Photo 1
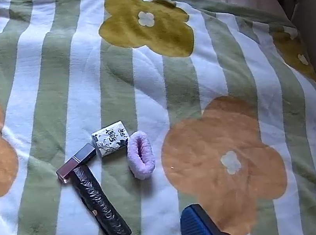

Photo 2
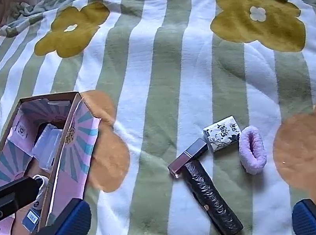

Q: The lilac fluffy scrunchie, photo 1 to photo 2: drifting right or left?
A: Right
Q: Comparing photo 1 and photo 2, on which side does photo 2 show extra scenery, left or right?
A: Left
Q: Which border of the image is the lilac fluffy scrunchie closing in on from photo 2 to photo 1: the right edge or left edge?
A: Left edge
